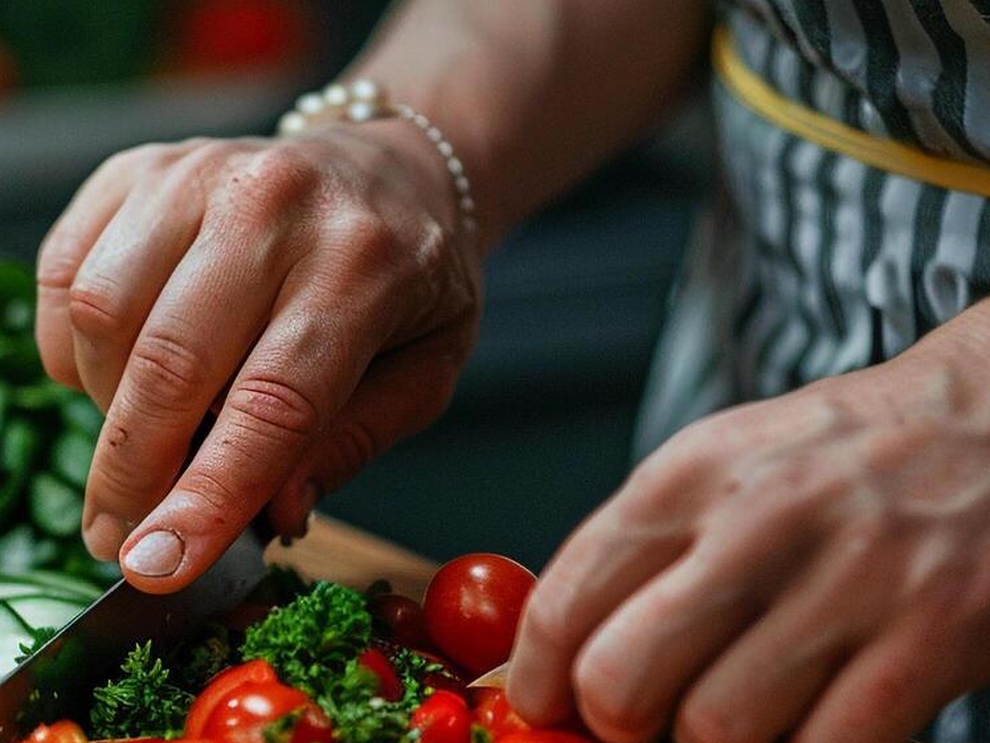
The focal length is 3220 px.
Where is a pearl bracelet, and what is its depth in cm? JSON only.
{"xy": [372, 110], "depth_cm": 96.6}
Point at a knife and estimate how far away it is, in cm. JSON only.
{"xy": [60, 680], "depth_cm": 82.8}
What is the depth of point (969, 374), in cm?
74.3
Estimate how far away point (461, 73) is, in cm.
98.8
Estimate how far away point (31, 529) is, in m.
0.976
